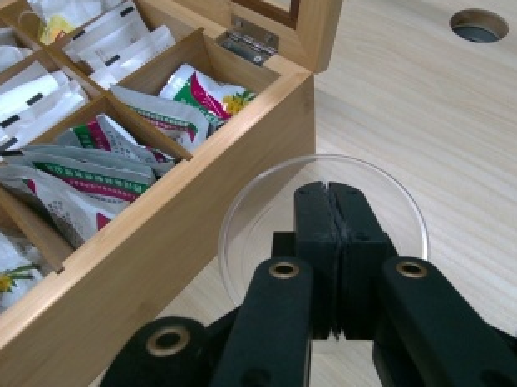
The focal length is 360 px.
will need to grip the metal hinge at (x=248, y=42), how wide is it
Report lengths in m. That'd be about 0.020 meters.
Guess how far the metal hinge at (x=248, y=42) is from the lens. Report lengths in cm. 21.2 centimeters.
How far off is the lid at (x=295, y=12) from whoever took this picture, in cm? About 18.6 centimeters from the camera.
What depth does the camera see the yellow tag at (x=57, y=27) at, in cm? 24.8 centimeters, roughly.
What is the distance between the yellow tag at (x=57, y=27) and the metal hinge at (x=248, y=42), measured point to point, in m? Straight line: 0.144 meters.
